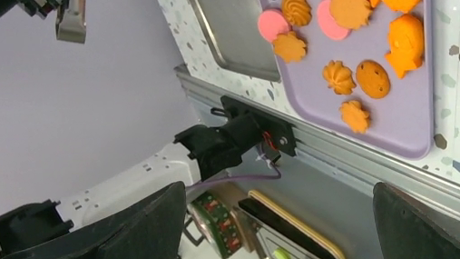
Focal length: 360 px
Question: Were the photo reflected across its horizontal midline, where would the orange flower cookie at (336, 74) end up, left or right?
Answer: right

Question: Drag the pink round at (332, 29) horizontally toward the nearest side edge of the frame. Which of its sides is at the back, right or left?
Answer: left

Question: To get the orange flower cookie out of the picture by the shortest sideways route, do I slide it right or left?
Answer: right

